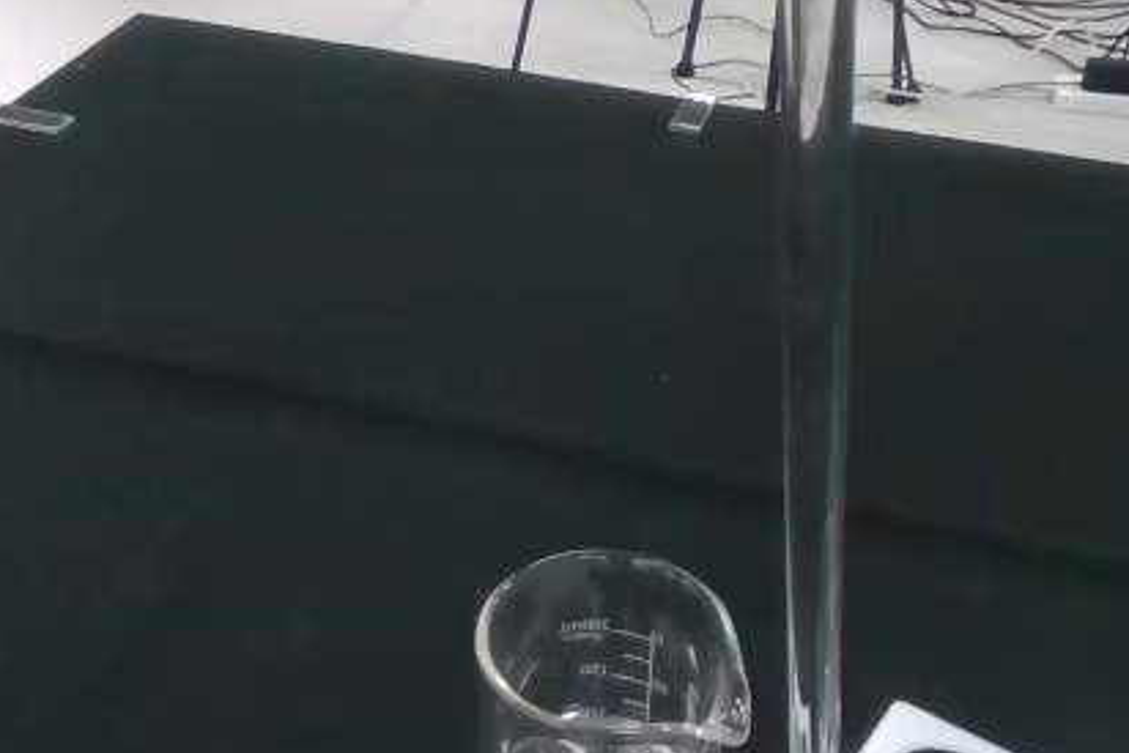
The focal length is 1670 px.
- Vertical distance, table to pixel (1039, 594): 0.0 cm
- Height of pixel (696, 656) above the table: 7.7 cm
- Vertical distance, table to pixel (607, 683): 5.3 cm
